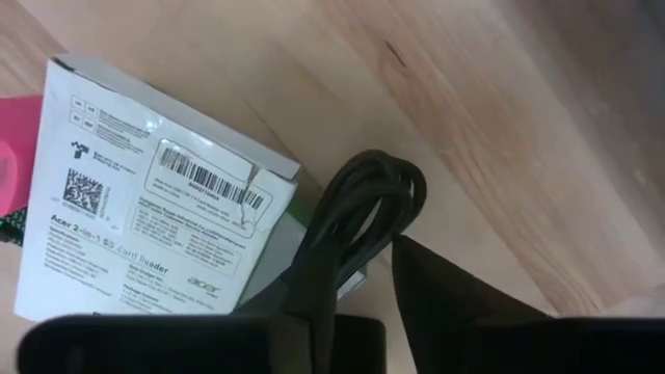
Report fingertip-to-box located at <162, 192> range.
=> 7 centimeters.
